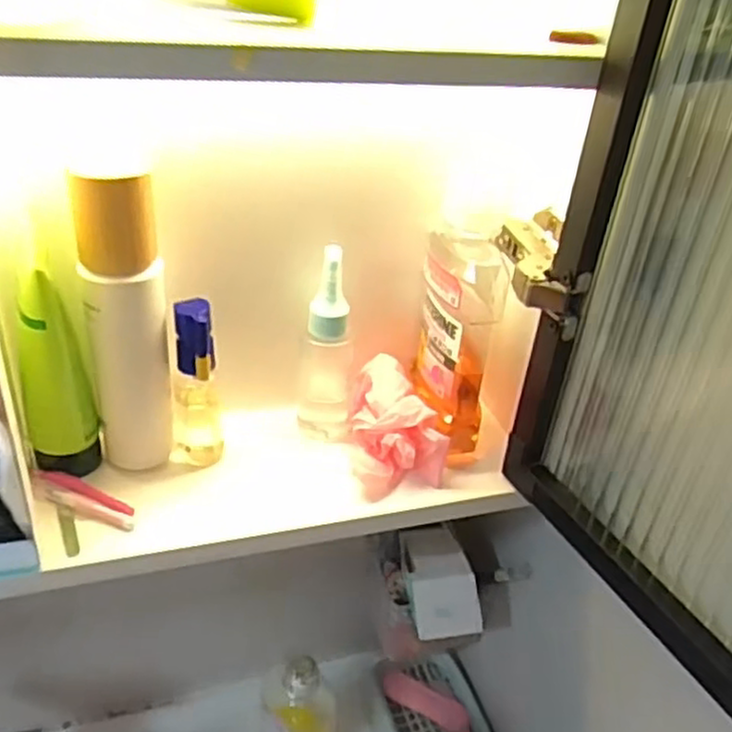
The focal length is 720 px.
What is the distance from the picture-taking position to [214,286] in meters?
0.427

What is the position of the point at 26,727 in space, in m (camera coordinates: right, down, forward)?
(-0.294, 0.313, 0.627)

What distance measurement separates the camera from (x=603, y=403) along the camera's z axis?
0.539 m

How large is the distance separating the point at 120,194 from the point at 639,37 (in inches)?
9.27

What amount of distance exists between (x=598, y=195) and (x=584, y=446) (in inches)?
10.72

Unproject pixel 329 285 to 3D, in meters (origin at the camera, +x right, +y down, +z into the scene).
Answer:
(-0.021, -0.046, 0.415)

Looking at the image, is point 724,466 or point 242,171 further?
point 724,466

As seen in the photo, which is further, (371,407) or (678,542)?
(678,542)

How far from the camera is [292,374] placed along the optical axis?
1.479ft

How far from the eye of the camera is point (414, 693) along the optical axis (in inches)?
26.28

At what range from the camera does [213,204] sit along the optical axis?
0.407 metres

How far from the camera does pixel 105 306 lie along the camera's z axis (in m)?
0.359

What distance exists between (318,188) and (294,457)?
16.5 centimetres

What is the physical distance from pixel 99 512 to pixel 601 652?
33.7 cm

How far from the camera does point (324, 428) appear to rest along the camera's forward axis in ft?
1.529

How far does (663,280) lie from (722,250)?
0.039 m

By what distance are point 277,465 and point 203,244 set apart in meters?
0.140

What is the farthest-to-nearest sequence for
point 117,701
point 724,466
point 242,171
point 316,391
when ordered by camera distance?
point 117,701 → point 724,466 → point 316,391 → point 242,171

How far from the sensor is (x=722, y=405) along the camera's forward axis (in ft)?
1.760

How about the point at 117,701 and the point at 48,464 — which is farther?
the point at 117,701

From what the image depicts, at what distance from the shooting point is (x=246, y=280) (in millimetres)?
430

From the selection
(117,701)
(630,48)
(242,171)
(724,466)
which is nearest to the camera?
(630,48)

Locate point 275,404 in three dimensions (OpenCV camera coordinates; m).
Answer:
(-0.057, 0.024, 0.457)
